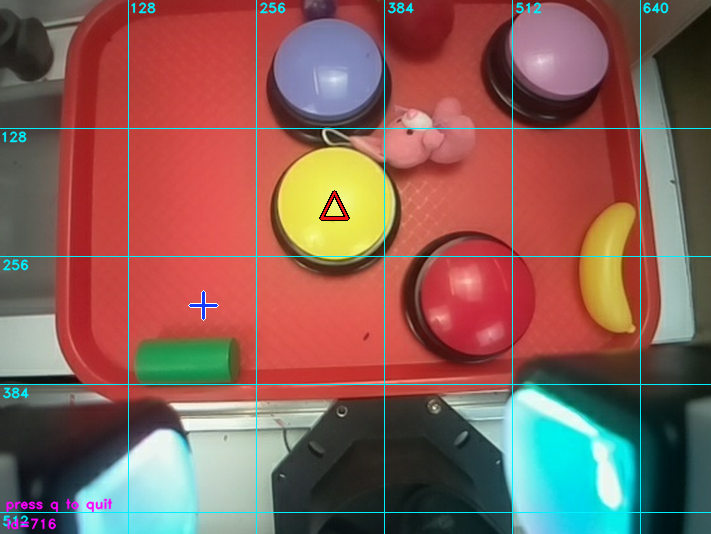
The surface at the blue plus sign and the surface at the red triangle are 0.11 m apart.
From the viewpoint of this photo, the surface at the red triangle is 0.26 m away.
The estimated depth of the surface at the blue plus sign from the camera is 0.29 m.
